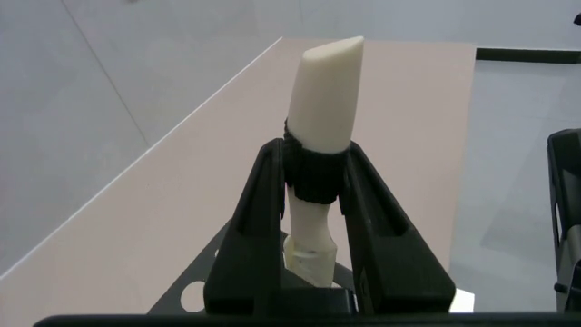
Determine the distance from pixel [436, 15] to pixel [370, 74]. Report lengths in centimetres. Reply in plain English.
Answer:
Straight-line distance, pixel [436, 15] to pixel [370, 74]: 164.0 cm.
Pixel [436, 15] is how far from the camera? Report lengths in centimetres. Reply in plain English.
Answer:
Measured from the camera, pixel [436, 15] is 196.1 cm away.
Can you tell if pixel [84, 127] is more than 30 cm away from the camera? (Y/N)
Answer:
Y
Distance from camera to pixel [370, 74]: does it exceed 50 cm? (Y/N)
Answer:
Y
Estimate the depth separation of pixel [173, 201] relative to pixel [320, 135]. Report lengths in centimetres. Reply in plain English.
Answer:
Pixel [173, 201] sits deeper in the scene than pixel [320, 135], by 43.5 cm.
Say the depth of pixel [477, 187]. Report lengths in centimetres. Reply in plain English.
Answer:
The estimated depth of pixel [477, 187] from the camera is 140.9 cm.
